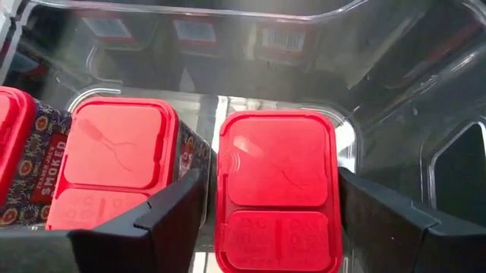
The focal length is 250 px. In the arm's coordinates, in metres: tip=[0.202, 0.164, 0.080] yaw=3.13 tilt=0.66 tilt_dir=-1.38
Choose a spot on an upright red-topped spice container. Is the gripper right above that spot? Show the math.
Upright red-topped spice container: at (278, 178)
Where the gripper would land: (267, 181)
Offset right in the picture ≈ 0.005 m
Offset up in the picture ≈ 0.000 m
Picture right, in the arm's axes = (cos(yaw), sin(yaw)) = (cos(3.13), sin(3.13)) = (-1.000, 0.012)
Picture up, in the arm's axes = (-sin(yaw), cos(yaw)) = (-0.012, -1.000)
Move = offset right * picture right + offset up * picture up = 0.005 * (-1.000, 0.012) + 0.000 * (-0.012, -1.000) = (-0.005, 0.000) m
New position = tip + move = (0.202, 0.164) + (-0.005, 0.000) = (0.197, 0.164) m
Distance to move = sqrt((-0.005)^2 + 0.000^2) = 0.005 m
Lined up (within 0.02 m)? 0.005 < 0.02, so yes
